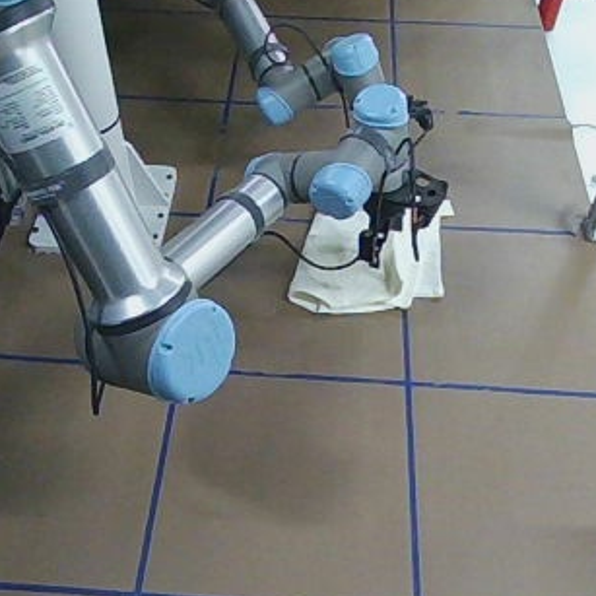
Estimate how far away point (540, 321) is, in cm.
131.4
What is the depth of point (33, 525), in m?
1.08
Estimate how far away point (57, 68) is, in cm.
63.2
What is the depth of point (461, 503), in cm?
110.4
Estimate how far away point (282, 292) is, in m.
1.36
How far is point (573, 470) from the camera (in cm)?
113.6
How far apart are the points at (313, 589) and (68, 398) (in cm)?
52.2
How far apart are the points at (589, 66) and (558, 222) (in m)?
0.81
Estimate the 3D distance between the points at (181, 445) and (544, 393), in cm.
62.2
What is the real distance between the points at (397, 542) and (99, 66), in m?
0.91
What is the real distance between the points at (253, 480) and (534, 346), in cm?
56.9
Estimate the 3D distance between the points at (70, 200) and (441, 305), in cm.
83.5
